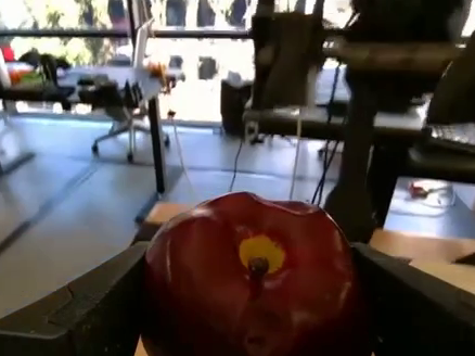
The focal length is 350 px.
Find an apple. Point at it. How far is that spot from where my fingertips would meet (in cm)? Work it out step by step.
Where the fingertips would meet: at (248, 256), depth ≈ 11.0 cm
Apple: at (257, 317), depth ≈ 7.9 cm
Forward = object depth - fingertip depth = 7.9 - 11.0 = -3.1 cm
Right of the fingertips ≈ -0.1 cm
Down from the fingertips ≈ 0.8 cm
Distance = √(forward² + right² + down²) = √((-3.1)² + (-0.1)² + 0.8²) = 3.2 cm
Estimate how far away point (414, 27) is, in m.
0.216
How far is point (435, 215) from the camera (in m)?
2.150
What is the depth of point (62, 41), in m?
3.434
